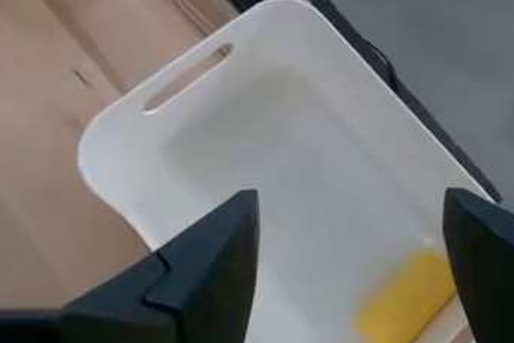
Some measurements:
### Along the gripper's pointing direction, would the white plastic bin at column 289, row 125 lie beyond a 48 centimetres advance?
no

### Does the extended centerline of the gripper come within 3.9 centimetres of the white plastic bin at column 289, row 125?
no

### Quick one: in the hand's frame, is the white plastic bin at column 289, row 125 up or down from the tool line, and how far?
down: 5.5 centimetres

